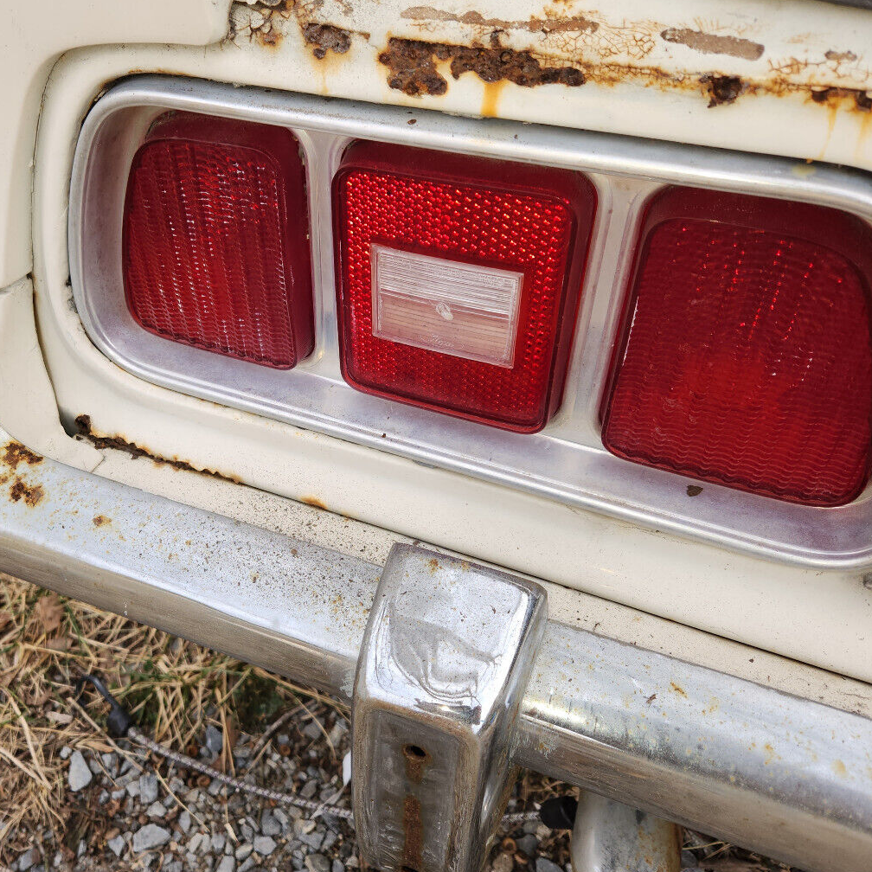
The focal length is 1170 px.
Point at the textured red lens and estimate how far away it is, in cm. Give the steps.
Location: (755, 346)
Opposite edges: (730, 196), (783, 498)
Span in the image = sqrt((783 - 730)^2 + (498 - 196)^2) = 307 px
Physical span ≈ 12.4 cm
Depth = focal length * physical span / span in the image = 1170 * 12.4 / 307 = 47.3 cm
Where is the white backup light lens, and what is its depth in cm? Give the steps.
Location: (446, 304)
Opposite edges: (373, 281), (516, 328)
Span in the image = sqrt((516 - 373)^2 + (328 - 281)^2) = 151 px
Physical span ≈ 6.7 cm
Depth = focal length * physical span / span in the image = 1170 * 6.7 / 151 = 51.9 cm
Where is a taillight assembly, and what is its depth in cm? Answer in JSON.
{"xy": [522, 311], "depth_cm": 50.2}
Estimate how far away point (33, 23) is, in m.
0.51
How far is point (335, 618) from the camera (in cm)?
50.8
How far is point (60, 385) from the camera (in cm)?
64.6
